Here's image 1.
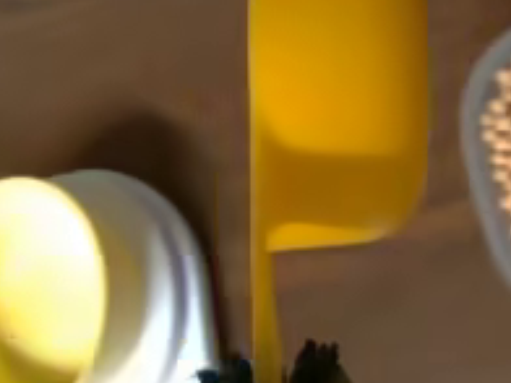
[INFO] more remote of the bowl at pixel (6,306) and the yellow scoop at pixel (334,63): the bowl
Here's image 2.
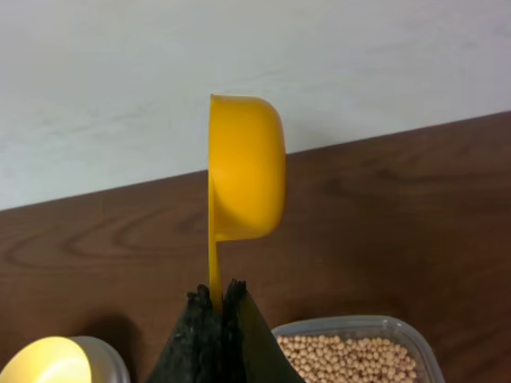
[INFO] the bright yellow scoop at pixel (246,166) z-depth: 4.5 in
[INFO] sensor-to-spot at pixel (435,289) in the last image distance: 17.4 in
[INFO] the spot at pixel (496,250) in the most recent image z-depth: 18.1 in
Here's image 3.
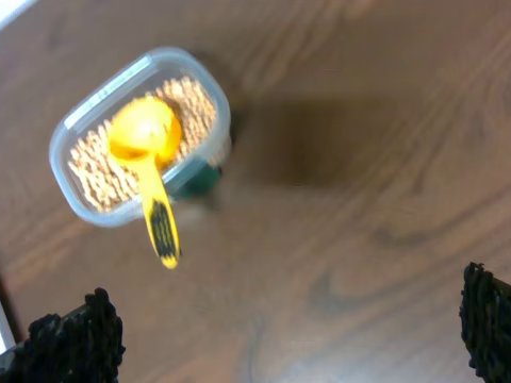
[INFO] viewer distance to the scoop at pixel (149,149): 12.5 in
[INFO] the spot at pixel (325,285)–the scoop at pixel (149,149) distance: 7.8 in
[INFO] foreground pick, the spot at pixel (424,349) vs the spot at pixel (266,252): the spot at pixel (424,349)
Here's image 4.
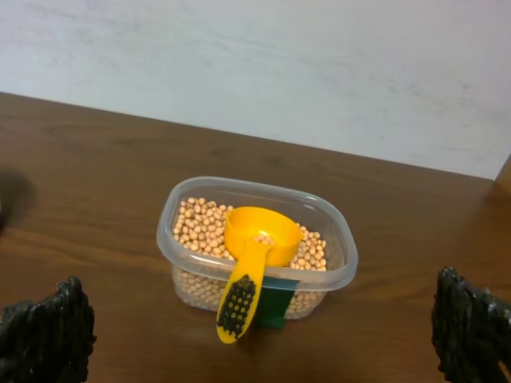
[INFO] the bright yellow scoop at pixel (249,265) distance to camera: 9.2 in
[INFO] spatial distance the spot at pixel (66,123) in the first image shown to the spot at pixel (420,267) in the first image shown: 9.3 in
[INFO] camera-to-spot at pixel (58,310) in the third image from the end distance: 19.4 in
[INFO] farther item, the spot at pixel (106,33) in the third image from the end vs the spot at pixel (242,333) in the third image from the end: the spot at pixel (106,33) in the third image from the end
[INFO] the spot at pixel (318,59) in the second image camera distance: 18.8 in
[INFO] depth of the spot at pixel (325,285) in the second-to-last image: 11.7 in
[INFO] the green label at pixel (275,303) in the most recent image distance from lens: 10.6 in
